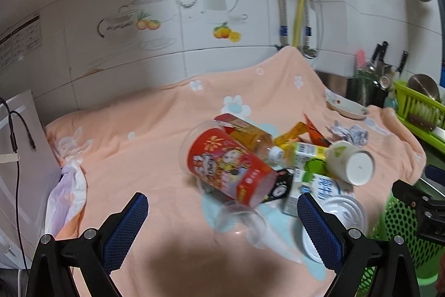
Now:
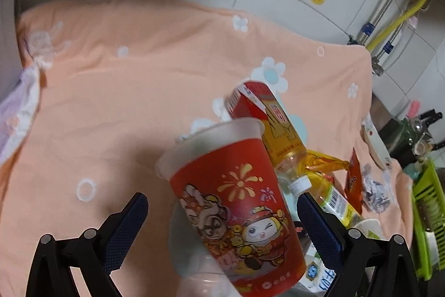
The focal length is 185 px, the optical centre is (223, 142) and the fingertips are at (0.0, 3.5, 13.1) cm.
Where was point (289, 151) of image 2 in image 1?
[255, 138]
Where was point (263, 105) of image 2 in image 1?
[230, 123]
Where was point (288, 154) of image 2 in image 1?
[256, 140]
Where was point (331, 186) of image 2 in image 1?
[298, 142]
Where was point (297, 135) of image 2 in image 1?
[258, 128]
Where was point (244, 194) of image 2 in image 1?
[216, 146]
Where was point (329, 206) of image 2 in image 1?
[299, 152]
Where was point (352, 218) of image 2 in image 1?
[324, 152]
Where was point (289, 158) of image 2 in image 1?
[258, 142]
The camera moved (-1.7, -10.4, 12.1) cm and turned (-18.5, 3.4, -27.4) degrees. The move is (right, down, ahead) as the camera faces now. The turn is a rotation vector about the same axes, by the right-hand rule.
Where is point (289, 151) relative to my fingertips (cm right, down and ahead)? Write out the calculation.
Same point in image 1: (255, 138)
Lens distortion: small
Corrected for the turn = (255, 138) rotated by (18.5, -3.4, 27.4) degrees = (258, 92)
Disparity in y = 92 − 151 = -59 px
Pixels from centre = 92 − 142 = -50 px
Depth = (focal length × move down − pixels from centre × move ahead) / disparity = (185 × (-10.4) − (-50) × 12.1) / (-59) = (-1924 − (-605)) / (-59) = -1319 / (-59) = 22.4 cm
Right of the camera ≈ 8.4 cm
Down from the camera ≈ 1.1 cm
Offset = (right, down, depth) − fingertips = (8.4, 1.1, 22.4) − (0.0, 3.5, 13.1) = (8.4, -2.4, 9.3) cm
Is that point where the fingertips would close? no
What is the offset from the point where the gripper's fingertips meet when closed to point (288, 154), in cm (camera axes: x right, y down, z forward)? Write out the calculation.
Same point in image 1: (256, 140)
Lens distortion: small
Corrected for the turn = (256, 140) rotated by (18.5, -3.4, 27.4) degrees = (258, 94)
Disparity in y = 94 − 154 = -60 px
Pixels from centre = 94 − 142 = -48 px
Depth = (focal length × move down − pixels from centre × move ahead) / disparity = (185 × (-10.4) − (-48) × 12.1) / (-60) = (-1924 − (-580.8)) / (-60) = -1343.2 / (-60) = 22.4 cm
Right of the camera ≈ 8.3 cm
Down from the camera ≈ 1.5 cm
Offset = (right, down, depth) − fingertips = (8.3, 1.5, 22.4) − (0.0, 3.5, 13.1) = (8.3, -2.0, 9.3) cm
Is that point where the fingertips would close? no
